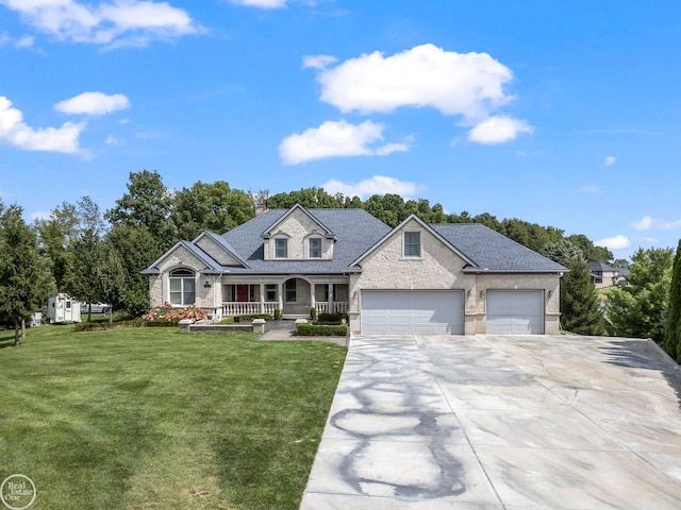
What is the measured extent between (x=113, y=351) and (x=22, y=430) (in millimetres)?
10468

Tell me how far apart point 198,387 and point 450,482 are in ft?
26.2

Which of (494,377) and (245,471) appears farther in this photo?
(494,377)

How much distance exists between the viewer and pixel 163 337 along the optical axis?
23.0 meters

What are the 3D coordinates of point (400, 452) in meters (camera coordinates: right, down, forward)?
(1.15, 3.78, 8.52)

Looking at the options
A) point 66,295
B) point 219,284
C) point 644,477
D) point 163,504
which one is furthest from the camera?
point 66,295

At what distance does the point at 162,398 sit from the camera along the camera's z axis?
454 inches

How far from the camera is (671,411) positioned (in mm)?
11484

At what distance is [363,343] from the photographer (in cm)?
2097

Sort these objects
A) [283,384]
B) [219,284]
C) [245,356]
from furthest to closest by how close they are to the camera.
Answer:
1. [219,284]
2. [245,356]
3. [283,384]

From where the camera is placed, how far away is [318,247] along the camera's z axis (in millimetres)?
31828

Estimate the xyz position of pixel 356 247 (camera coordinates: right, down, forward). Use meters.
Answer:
(1.22, -0.59, 32.88)

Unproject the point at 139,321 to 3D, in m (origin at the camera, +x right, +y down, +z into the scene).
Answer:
(-12.49, 4.14, 27.69)

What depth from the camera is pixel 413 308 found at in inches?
960

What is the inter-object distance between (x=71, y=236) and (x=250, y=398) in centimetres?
6294

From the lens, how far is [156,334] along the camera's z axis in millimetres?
24234

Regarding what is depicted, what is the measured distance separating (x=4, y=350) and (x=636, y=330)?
43.7 meters

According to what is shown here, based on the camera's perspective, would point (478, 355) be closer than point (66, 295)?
Yes

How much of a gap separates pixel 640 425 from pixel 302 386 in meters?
8.52

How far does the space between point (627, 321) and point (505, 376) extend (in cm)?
2946

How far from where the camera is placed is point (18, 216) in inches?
976

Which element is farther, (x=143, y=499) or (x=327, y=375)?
(x=327, y=375)

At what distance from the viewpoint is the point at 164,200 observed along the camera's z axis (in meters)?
59.6
